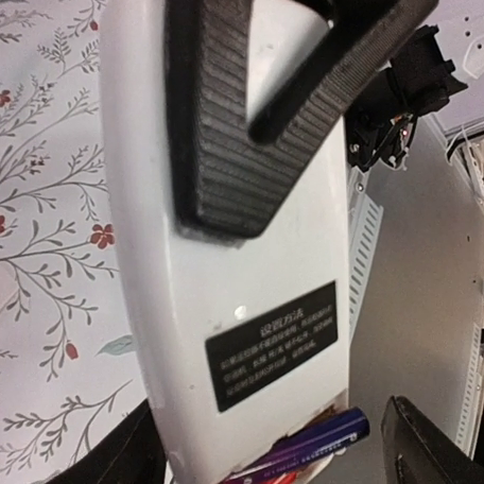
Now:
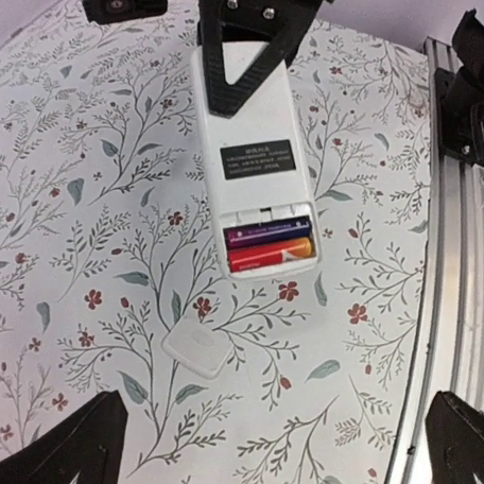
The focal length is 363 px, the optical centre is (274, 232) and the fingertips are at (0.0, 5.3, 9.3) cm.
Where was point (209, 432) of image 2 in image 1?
out of view
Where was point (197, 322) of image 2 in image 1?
out of view
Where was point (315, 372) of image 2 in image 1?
[110, 346]
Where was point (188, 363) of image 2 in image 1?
out of view
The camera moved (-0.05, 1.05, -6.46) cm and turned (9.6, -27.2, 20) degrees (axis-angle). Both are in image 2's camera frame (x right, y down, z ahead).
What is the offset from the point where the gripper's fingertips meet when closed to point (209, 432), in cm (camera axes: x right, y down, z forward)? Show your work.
Same point in image 1: out of view, so can't triangulate
Depth ≈ 24.2 cm
Right of the camera ≈ -4.9 cm
Down from the camera ≈ 15.1 cm
Offset = (right, down, depth) − fingertips = (-4.9, 15.1, 24.2) − (0.0, 5.3, 9.3) = (-4.9, 9.8, 14.9) cm
Would the fingertips close on that exact spot? no
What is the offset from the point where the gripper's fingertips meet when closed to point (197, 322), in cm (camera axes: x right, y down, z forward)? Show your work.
Same point in image 1: out of view, so can't triangulate
Depth ≈ 28.1 cm
Right of the camera ≈ -6.2 cm
Down from the camera ≈ 7.2 cm
Offset = (right, down, depth) − fingertips = (-6.2, 7.2, 28.1) − (0.0, 5.3, 9.3) = (-6.2, 1.9, 18.8) cm
Would the fingertips close on that exact spot? no
